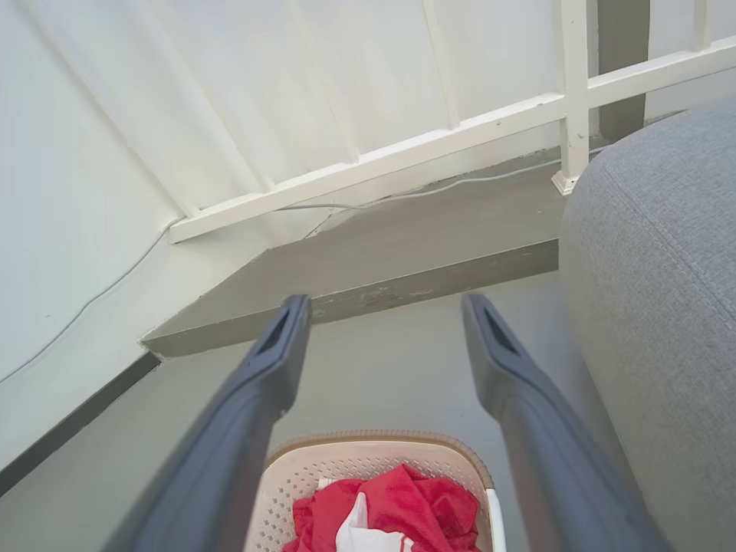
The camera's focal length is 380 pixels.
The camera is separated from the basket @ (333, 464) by 456 millimetres.
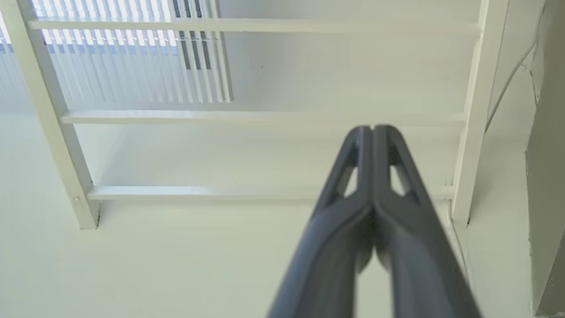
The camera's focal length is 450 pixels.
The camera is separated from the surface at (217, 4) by 857 millimetres.
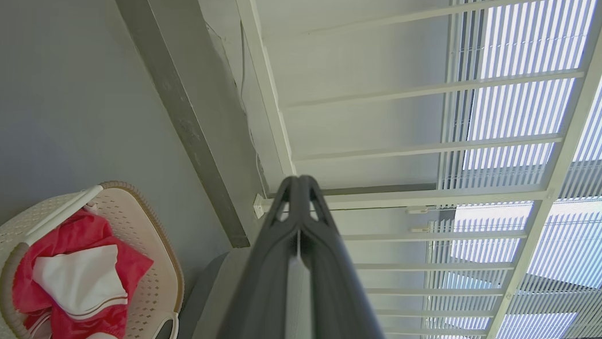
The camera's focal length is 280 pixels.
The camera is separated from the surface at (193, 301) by 669 millimetres.
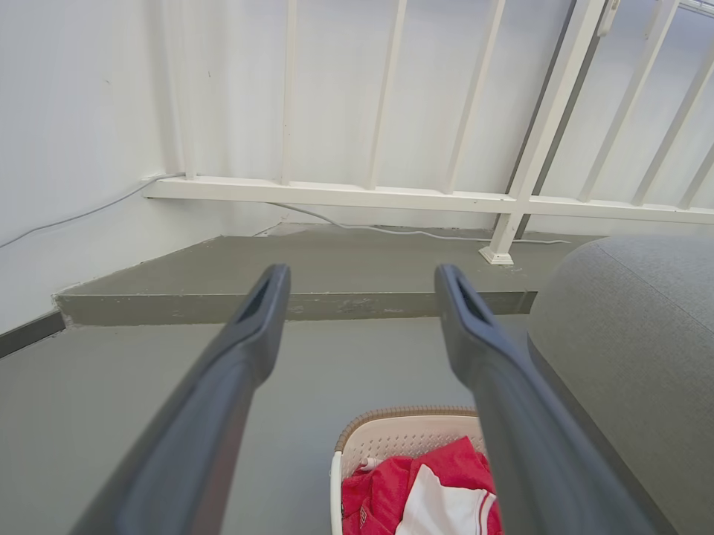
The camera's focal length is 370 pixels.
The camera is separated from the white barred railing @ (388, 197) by 806 millimetres.
